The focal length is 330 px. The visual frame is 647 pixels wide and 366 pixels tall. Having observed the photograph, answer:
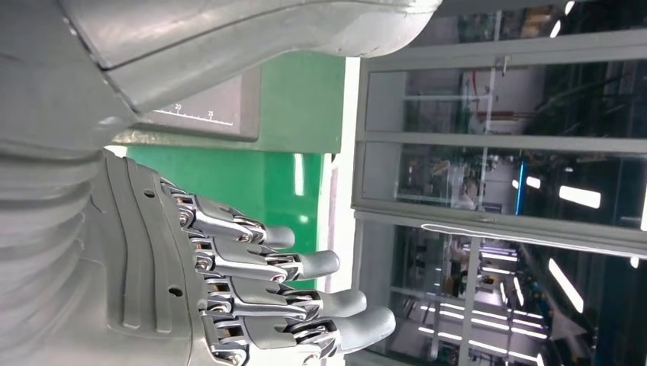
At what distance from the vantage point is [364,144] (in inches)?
107.78

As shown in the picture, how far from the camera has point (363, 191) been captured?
279.6 cm

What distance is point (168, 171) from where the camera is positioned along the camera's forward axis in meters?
0.429
